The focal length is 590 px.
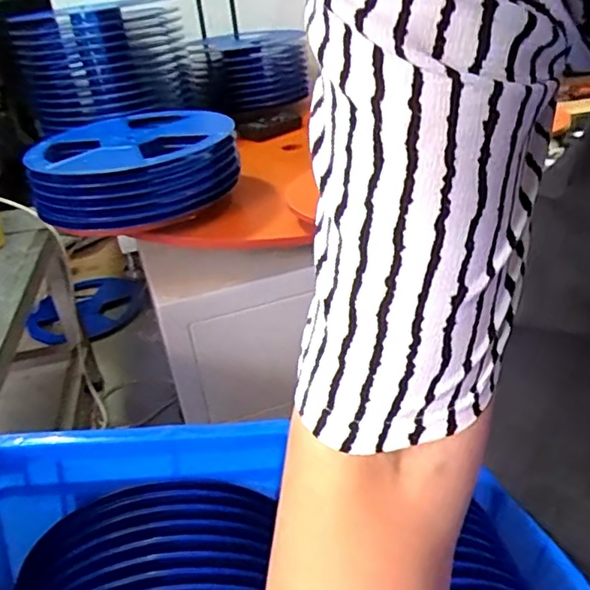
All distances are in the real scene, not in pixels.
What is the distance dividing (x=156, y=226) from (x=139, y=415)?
26.85 inches

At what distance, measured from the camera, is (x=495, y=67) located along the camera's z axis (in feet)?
0.620

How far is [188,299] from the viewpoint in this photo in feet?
3.038

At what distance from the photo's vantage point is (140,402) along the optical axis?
4.621ft

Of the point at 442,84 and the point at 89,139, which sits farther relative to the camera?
the point at 89,139

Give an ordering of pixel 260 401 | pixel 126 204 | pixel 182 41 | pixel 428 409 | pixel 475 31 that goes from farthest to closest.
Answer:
pixel 182 41
pixel 260 401
pixel 126 204
pixel 428 409
pixel 475 31

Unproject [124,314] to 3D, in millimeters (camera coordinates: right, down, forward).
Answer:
(-488, 55, 1684)

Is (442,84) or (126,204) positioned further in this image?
(126,204)

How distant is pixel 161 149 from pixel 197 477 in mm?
493

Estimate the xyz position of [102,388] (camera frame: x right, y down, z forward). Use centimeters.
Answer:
(-45.7, 22.2, 140.0)

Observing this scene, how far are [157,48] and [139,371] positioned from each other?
750mm

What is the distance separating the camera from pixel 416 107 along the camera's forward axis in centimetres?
19.1

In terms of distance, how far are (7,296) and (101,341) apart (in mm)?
653

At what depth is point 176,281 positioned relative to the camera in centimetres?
92.6

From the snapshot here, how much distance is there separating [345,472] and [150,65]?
4.044 feet

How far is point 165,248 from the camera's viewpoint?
36.42 inches

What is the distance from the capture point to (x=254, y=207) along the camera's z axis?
1.197 meters

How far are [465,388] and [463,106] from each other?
4.16 inches

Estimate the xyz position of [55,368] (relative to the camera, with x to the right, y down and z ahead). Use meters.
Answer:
(-0.546, 0.167, 1.343)

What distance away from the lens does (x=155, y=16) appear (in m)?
1.203

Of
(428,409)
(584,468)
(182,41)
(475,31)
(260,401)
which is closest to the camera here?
(475,31)

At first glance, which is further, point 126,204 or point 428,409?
point 126,204

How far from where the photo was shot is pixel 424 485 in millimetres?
239
